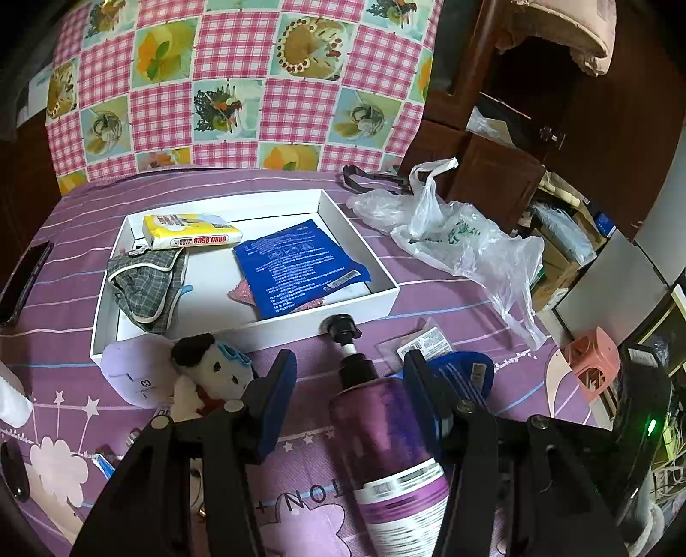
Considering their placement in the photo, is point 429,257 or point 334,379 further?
point 429,257

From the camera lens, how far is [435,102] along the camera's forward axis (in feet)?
1.360

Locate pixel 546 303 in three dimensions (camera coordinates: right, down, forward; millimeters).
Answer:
(1097, 91, 1162)

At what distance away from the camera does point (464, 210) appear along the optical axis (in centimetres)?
28.3

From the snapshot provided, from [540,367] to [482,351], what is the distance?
94 mm

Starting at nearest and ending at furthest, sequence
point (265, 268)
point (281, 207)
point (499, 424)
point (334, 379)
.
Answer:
point (499, 424) < point (334, 379) < point (265, 268) < point (281, 207)

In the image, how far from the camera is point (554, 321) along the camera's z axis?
121.9 cm

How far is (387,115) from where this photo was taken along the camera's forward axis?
40.7cm

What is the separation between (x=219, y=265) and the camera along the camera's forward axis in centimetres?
25.5

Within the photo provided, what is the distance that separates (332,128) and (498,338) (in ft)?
1.406

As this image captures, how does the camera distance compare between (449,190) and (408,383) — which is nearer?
(408,383)

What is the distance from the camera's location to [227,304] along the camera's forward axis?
22.4 cm

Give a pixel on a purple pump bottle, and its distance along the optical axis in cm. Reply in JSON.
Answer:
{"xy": [381, 433], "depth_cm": 12.7}

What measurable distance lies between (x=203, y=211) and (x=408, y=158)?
42.4cm

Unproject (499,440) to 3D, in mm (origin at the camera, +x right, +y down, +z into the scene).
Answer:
(47, 48, 62)

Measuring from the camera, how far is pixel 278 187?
0.392 m

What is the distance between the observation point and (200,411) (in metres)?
0.115

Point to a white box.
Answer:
(355,315)

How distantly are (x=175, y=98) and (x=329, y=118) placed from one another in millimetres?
277
